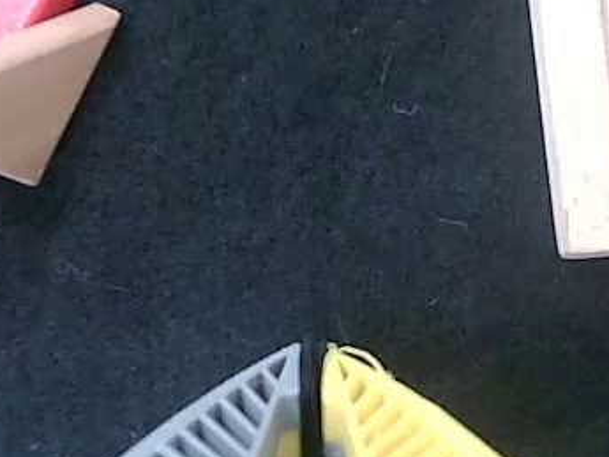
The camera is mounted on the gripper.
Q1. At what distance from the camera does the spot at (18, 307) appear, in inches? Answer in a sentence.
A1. The estimated depth of the spot at (18, 307) from the camera is 5.7 in.

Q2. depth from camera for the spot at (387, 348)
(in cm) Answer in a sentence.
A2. The spot at (387, 348) sits 13.4 cm from the camera.

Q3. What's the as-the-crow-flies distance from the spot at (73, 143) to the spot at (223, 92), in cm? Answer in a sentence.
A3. From the spot at (73, 143) to the spot at (223, 92) it is 2.8 cm.

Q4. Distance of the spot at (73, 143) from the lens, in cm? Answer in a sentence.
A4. Looking through the camera, the spot at (73, 143) is about 14.7 cm away.

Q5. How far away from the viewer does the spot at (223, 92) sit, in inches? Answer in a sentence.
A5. In this image, the depth of the spot at (223, 92) is roughly 5.7 in.

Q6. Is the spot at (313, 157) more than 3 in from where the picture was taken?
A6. yep

